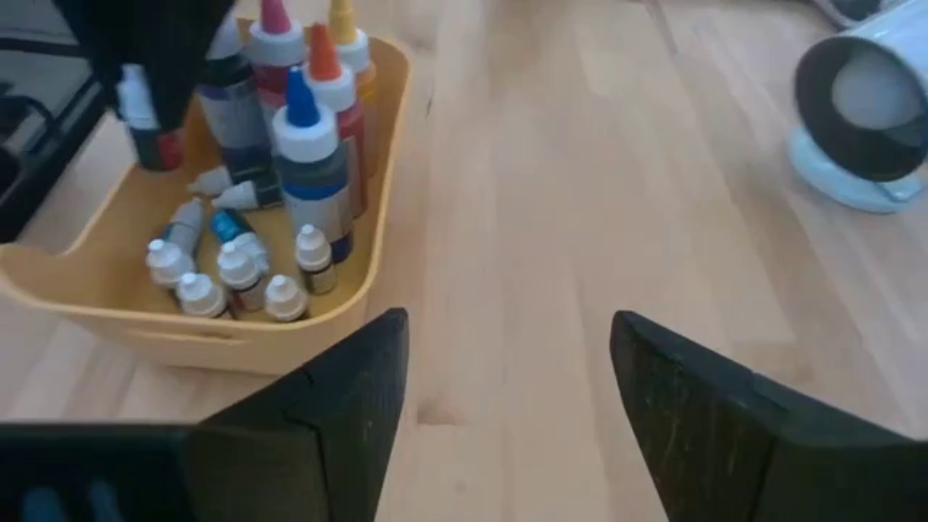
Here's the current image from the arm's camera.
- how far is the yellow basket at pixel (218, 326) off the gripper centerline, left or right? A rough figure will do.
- 10 cm to the left
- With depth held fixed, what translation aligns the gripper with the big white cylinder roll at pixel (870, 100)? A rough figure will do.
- 27 cm to the right / 5 cm up
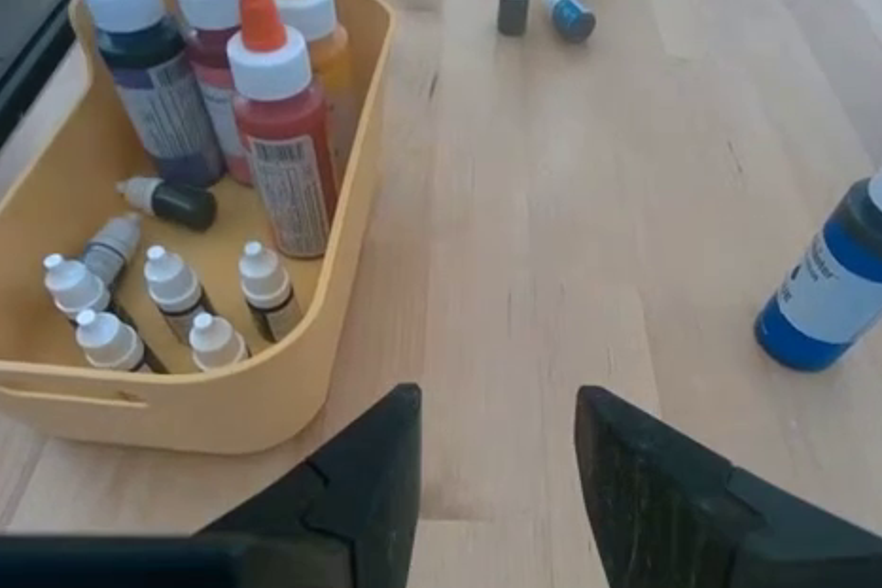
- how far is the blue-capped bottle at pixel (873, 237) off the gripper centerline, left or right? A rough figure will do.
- 12 cm to the right
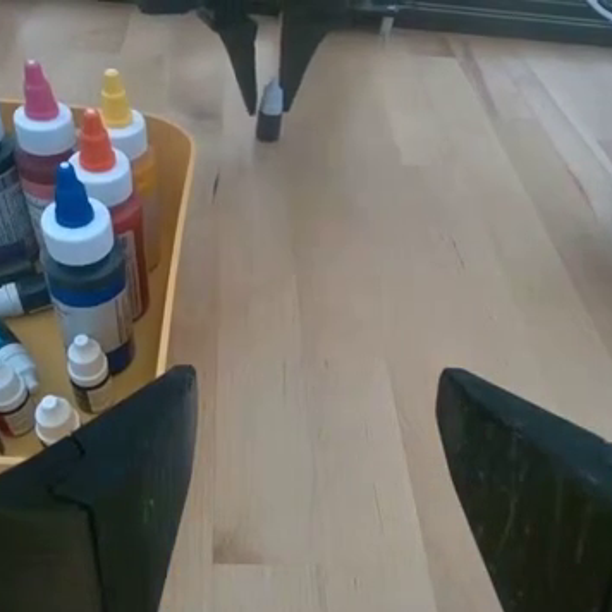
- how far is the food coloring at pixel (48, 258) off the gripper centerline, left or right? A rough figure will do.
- 10 cm to the left
